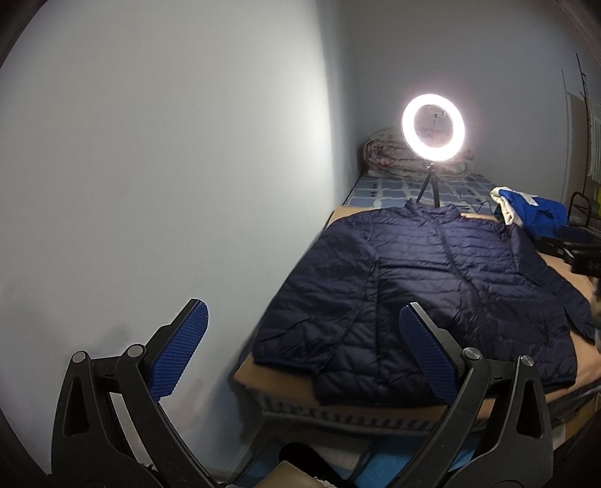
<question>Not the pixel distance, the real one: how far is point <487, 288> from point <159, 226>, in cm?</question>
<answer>approx. 56.7 cm</answer>
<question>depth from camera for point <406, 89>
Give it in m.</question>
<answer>approx. 1.400 m</answer>
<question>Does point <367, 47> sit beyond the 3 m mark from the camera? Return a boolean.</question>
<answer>false</answer>
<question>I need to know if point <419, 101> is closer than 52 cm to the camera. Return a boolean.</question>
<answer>false</answer>
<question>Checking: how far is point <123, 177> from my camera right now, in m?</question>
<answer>approx. 0.169 m</answer>
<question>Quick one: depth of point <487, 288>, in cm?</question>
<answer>approx. 36.0 cm</answer>
